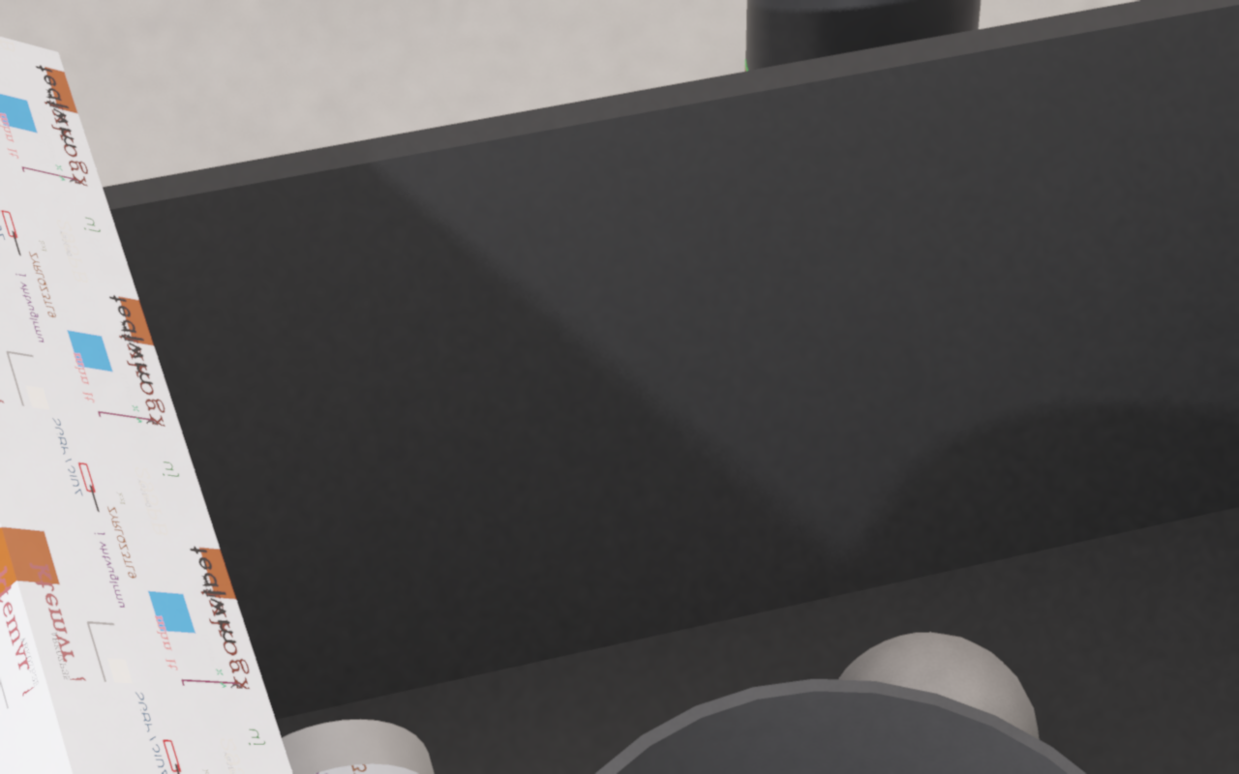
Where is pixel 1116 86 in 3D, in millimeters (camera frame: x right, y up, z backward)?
(148, 89, -822)

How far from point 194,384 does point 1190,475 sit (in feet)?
1.159

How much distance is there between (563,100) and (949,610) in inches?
20.93

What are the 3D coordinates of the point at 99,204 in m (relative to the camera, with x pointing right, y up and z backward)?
(-0.117, 0.041, -0.621)

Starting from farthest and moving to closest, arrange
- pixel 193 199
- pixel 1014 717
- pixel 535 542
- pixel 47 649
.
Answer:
pixel 535 542 > pixel 1014 717 > pixel 193 199 > pixel 47 649

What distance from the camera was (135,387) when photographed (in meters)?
0.595

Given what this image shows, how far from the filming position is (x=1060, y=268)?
86.5 centimetres

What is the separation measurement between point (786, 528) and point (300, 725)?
171 mm

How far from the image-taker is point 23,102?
62.2cm

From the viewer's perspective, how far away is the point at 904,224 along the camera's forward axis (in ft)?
2.737

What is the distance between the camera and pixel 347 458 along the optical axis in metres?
0.833

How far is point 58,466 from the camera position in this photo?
0.563 metres

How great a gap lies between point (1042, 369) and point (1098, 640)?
0.097 metres

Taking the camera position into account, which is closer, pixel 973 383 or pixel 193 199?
pixel 193 199

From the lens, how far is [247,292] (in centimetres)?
78.1

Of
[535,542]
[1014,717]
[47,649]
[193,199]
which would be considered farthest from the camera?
[535,542]

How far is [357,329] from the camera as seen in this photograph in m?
0.801

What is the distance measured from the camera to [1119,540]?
0.955 m

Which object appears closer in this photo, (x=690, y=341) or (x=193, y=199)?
(x=193, y=199)

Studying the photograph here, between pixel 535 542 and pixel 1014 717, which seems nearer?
pixel 1014 717

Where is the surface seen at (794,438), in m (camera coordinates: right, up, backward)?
(0.056, -0.016, -0.881)

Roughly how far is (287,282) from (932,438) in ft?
0.763

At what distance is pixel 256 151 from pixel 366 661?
578 millimetres
